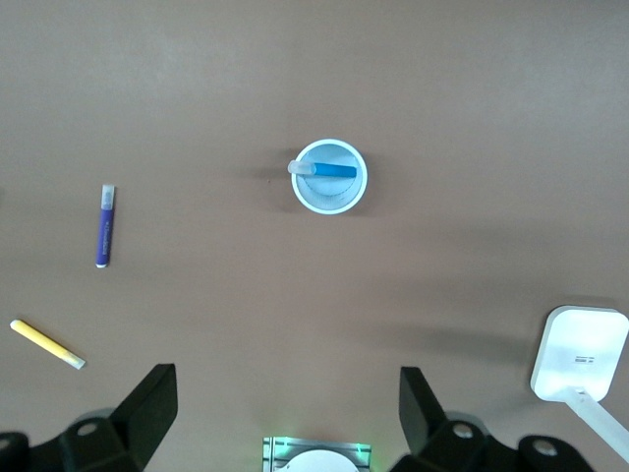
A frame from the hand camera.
Point (568, 224) sits 559 millimetres from the camera.
Between point (530, 390) and the marker at (324, 170), the one lying at greater depth is point (530, 390).
From where the picture was taken, point (326, 356) is about 633 millimetres away.
